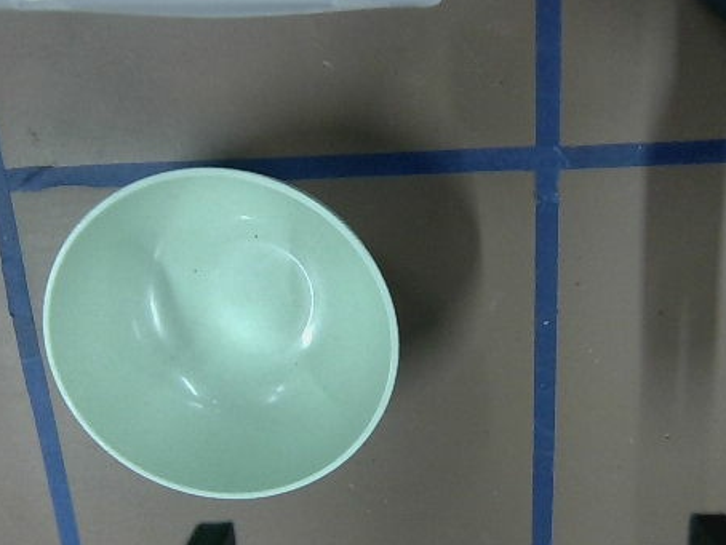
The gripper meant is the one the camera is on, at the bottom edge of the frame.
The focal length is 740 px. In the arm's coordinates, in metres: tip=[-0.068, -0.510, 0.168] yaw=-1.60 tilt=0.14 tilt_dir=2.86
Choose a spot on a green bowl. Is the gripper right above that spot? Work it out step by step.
Green bowl: pixel (224, 339)
Going straight down, the gripper lands at: (446, 306)
Offset right in the image ≈ -0.099 m
Offset up in the image ≈ -0.013 m
Image right, in the arm's axes = (cos(yaw), sin(yaw)) = (cos(-1.60), sin(-1.60)) = (-0.029, -1.000)
Image up, in the arm's axes = (-sin(yaw), cos(yaw)) = (1.000, -0.029)
Move = offset right × image right + offset up × image up = -0.099 × (-0.029, -1.000) + (-0.013) × (1.000, -0.029) = (-0.010, 0.099) m
Goal = tip + move = (-0.068, -0.510) + (-0.010, 0.099) = (-0.078, -0.411) m
Distance to move = √((-0.010)² + 0.099²) = 0.100 m
Lined up (within 0.02 m)? 0.100 ≥ 0.02, so no
